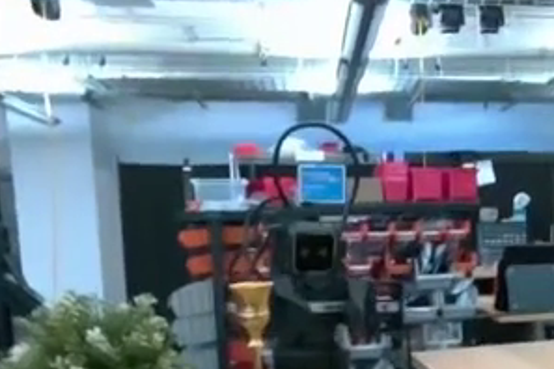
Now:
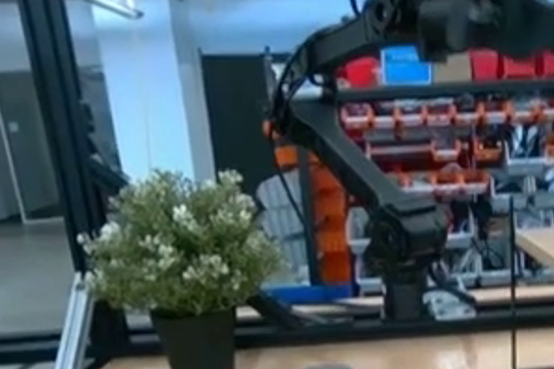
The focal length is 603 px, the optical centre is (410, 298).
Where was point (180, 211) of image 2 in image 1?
[93, 333]
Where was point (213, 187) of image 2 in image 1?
[128, 309]
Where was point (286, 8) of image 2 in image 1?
[207, 123]
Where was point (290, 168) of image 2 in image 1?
[203, 277]
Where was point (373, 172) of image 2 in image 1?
[287, 287]
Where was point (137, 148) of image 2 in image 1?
[41, 252]
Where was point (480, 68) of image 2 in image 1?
[391, 190]
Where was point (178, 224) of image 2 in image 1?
[90, 345]
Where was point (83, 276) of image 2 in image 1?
out of view
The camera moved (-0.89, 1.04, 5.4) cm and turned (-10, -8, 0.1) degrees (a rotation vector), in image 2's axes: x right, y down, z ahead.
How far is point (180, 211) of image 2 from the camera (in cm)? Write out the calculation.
In image 1: (93, 333)
Lens distortion: small
Without the rotation = (93, 333) rotated by (10, 8, -0.1) degrees = (193, 229)
Parallax in y = 229 - 211 = 18 px
Pixels from centre = 229 - 298 = -69 px
Depth = (focal length * move down - pixels from centre * move ahead) / parallax = (603 * 1.04 - (-69) * 5.4) / 18 = (627.12 - (-372.6)) / 18 = 999.72 / 18 = 55.5 cm
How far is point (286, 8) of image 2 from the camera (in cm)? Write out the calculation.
In image 1: (207, 123)
Lens distortion: small
Without the rotation = (207, 123) rotated by (10, 8, -0.1) degrees = (286, 11)
Parallax in y = 11 - 8 = 3 px, too small to triangulate
Depth ≈ 441.3 cm
